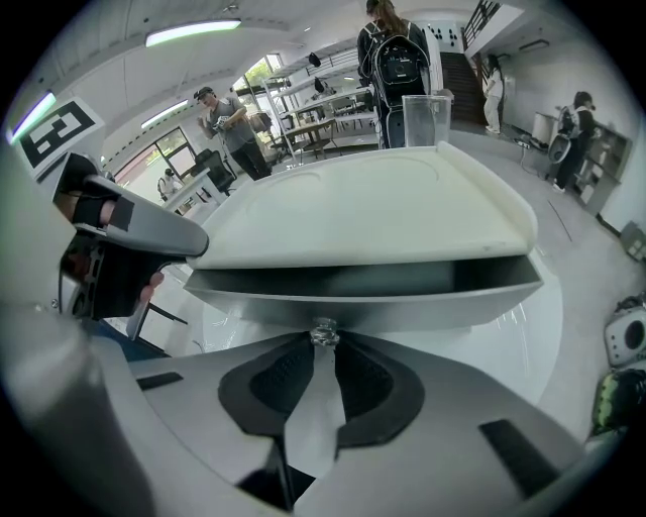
the depth at the spot at pixel (382,279)? Report lengths in mm. roughly 73 millimeters
Along the viewing direction, how far away is the spot at pixel (453,252)? Report lengths in mm. roughly 61 millimeters
What distance is the spot at pixel (245,206) from the camera at? Report lengths in mm. roughly 145 millimeters
Which of these is closer to the viewer: the spot at pixel (268,202) or the spot at pixel (441,221)? the spot at pixel (441,221)
At what distance from the camera does the spot at pixel (323,218) appear? Report lengths in mm. roughly 99 millimeters
Let me know whether the spot at pixel (426,293) is farther from the camera than 40 millimeters. yes
How long would a straight line from the spot at pixel (382,279) to the spot at pixel (453,252) be? Report lengths in mm. roughly 38 millimeters
If I drew a straight line from the spot at pixel (441,221) to the spot at pixel (426,293), how long would it be? Report lengths in mm. roughly 42 millimeters
